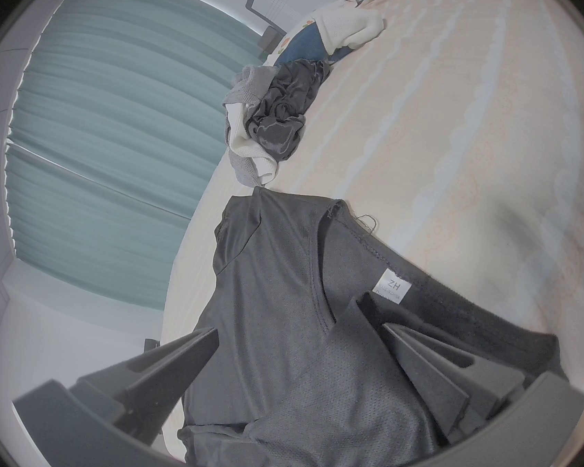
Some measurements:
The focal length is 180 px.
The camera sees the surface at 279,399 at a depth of 123 mm.
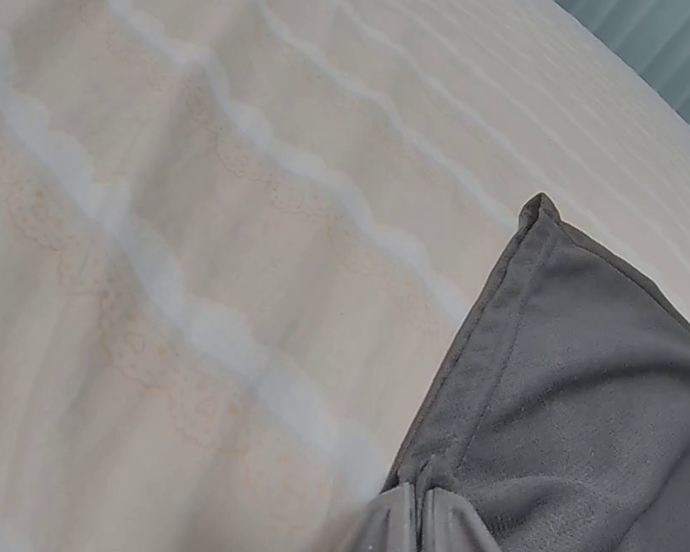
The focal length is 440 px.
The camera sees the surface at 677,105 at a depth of 1170 mm.
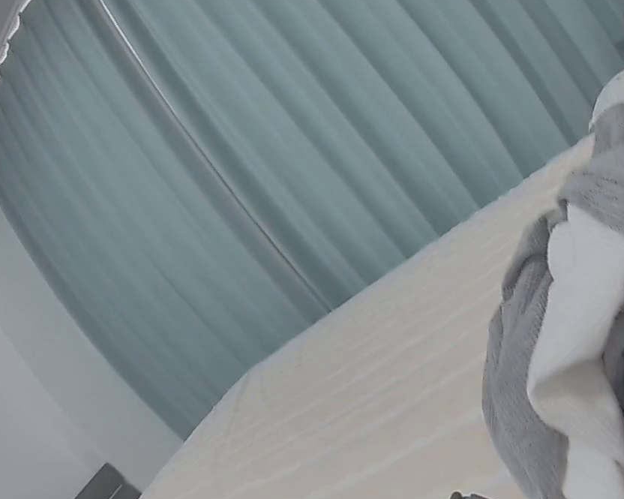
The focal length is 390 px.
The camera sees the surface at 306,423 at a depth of 569 mm.
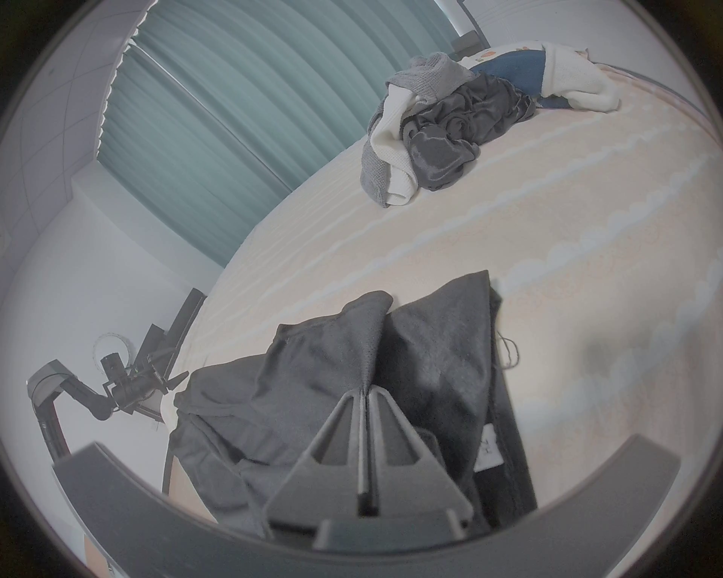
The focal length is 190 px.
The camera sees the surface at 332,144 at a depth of 1221 mm.
